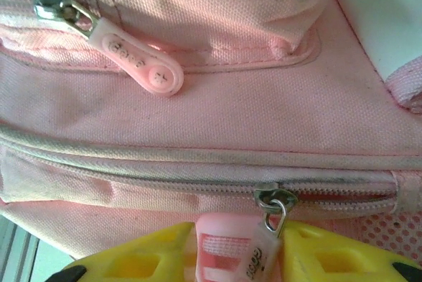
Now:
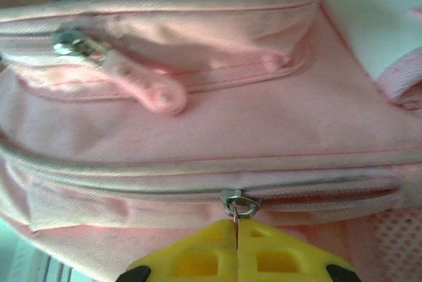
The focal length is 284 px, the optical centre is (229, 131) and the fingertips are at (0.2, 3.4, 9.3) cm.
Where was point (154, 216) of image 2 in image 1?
[140, 198]
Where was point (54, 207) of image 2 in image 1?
[30, 180]
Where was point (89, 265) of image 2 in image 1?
[65, 242]
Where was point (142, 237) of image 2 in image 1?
[126, 217]
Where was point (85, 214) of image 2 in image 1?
[65, 190]
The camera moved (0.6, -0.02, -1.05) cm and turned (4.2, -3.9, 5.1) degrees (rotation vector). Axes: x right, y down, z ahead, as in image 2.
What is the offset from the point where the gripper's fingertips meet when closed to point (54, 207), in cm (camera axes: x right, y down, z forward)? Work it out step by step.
Match in image 1: (30, 180)
Lens distortion: small
Corrected for the turn = (30, 180) rotated by (-4.2, 3.9, -5.1) degrees = (60, 215)
Disparity in y = 215 - 207 = 8 px, too small to triangulate
Depth ≈ 11.1 cm
Right of the camera = (x - centre x) × depth / focal length = (54 - 229) × 11.1 / 284 = -6.8 cm
Down from the camera = (y - centre y) × depth / focal length = (207 - 131) × 11.1 / 284 = 3.0 cm
Offset = (right, down, depth) - fingertips = (-6.8, 3.0, 11.1) - (0.2, 3.4, 9.3) = (-7.0, -0.4, 1.8) cm
Is that point where the fingertips would close? no
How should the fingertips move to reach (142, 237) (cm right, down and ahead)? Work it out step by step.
Match in image 1: (126, 217)
Lens distortion: small, but the shift is too small to rely on once the turn is undone
Depth ≈ 10.9 cm
Right of the camera = (x - centre x) × depth / focal length = (142 - 229) × 10.9 / 284 = -3.3 cm
Down from the camera = (y - centre y) × depth / focal length = (237 - 131) × 10.9 / 284 = 4.1 cm
Offset = (right, down, depth) - fingertips = (-3.3, 4.1, 10.9) - (0.2, 3.4, 9.3) = (-3.5, 0.7, 1.6) cm
Is that point where the fingertips would close? maybe
